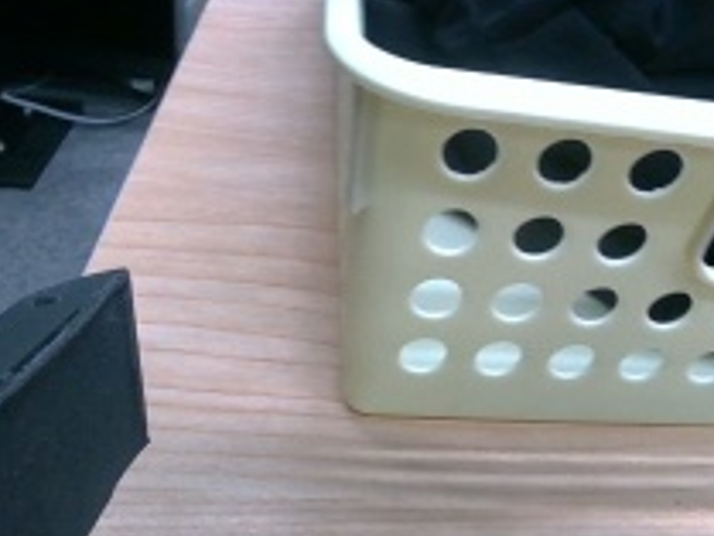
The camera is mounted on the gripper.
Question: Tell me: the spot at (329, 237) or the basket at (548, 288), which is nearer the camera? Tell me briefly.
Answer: The basket at (548, 288), by the look of it.

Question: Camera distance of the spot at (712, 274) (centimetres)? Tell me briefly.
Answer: Roughly 12.8 cm.

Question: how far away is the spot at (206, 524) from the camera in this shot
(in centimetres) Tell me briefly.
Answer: Depth: 13.8 cm.

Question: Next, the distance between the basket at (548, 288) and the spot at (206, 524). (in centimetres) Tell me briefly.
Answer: approx 7.5 cm

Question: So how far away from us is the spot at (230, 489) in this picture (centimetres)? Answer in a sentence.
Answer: It's about 14.3 cm away.

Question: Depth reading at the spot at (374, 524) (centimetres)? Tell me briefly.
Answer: Maybe 14.0 cm.

